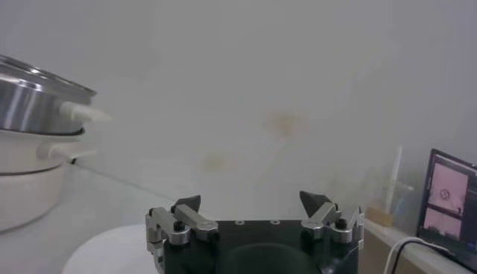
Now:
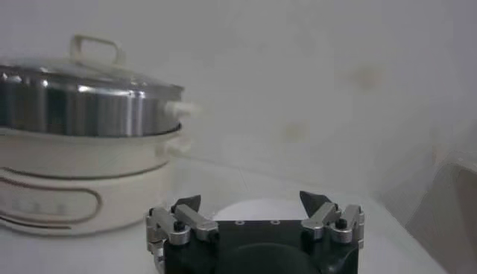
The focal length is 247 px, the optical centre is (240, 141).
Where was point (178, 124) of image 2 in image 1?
[80, 130]
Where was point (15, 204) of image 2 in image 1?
out of view
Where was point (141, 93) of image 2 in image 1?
[36, 85]
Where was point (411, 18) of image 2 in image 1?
[323, 82]
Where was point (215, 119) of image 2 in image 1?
[136, 136]
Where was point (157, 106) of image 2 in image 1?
[53, 104]
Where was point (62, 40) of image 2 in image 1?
out of view
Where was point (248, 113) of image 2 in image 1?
[171, 136]
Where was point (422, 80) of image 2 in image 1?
[328, 134]
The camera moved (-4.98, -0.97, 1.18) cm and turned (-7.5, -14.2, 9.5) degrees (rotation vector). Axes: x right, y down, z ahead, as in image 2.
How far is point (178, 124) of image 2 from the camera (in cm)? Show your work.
In image 1: (80, 130)
Lens distortion: small
Corrected for the turn = (80, 130) rotated by (7.5, 14.2, -9.5) degrees = (153, 120)
Shift in x = 153 - 178 = -25 px
Pixels from centre = 153 - 240 = -87 px
Depth = (focal length · move right - pixels from centre · move ahead) / shift = (247 · (-4.98) - (-87) · 1.18) / (-25) = (-1230.06 - (-102.66)) / (-25) = -1127.4 / (-25) = 45.1 cm
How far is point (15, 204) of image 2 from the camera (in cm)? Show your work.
In image 1: out of view, so can't triangulate
Depth ≈ 31.1 cm
